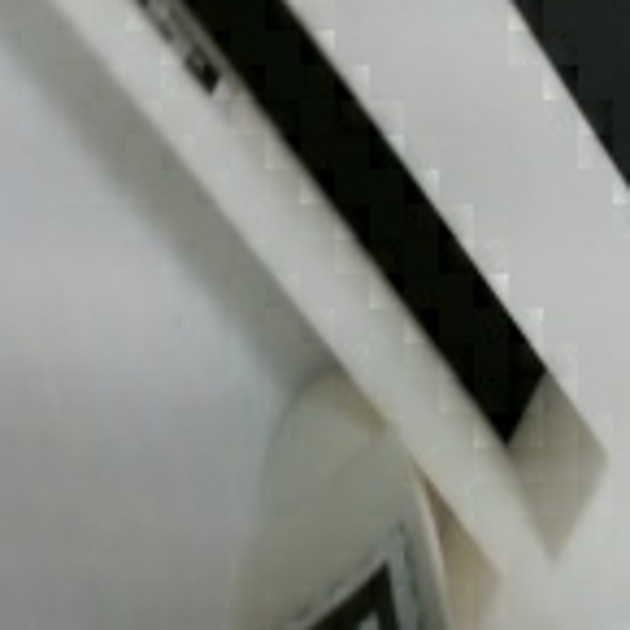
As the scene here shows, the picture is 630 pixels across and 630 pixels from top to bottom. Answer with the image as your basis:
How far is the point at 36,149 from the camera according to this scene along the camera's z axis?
0.127 metres

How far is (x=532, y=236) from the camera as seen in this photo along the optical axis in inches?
4.25

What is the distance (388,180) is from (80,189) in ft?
0.184

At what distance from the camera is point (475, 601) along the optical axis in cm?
11.8

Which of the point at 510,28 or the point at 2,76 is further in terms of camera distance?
the point at 2,76

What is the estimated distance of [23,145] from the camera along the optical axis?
12.6 cm

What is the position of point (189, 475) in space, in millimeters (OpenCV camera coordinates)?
(-25, 18, 138)

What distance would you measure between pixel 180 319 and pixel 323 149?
3.3 centimetres

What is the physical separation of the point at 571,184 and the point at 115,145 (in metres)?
0.079

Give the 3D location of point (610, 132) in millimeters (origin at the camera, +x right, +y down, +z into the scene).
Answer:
(59, -21, 134)

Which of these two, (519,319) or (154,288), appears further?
(154,288)

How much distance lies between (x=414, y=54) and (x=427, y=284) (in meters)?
0.039

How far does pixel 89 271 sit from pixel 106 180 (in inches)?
0.40

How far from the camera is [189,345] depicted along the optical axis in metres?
0.133

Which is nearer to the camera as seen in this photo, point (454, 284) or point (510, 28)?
point (510, 28)

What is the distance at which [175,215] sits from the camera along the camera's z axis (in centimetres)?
12.9

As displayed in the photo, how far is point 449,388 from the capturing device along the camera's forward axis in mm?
126

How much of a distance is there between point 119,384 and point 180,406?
0.011 meters

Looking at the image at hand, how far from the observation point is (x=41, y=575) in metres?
0.141

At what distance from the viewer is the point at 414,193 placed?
133 mm

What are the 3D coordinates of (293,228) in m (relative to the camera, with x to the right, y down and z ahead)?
(-0.003, -0.007, 0.105)
